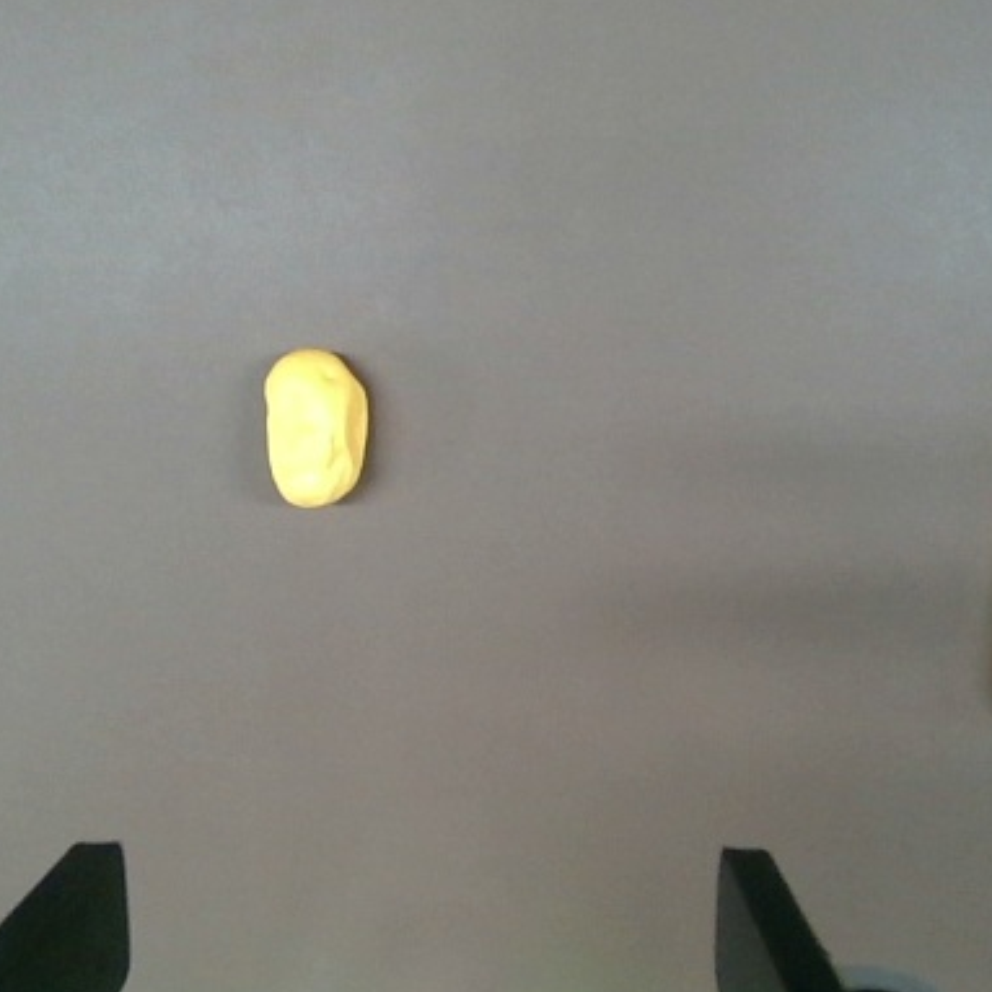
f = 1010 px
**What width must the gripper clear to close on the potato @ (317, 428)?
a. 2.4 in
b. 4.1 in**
a. 2.4 in

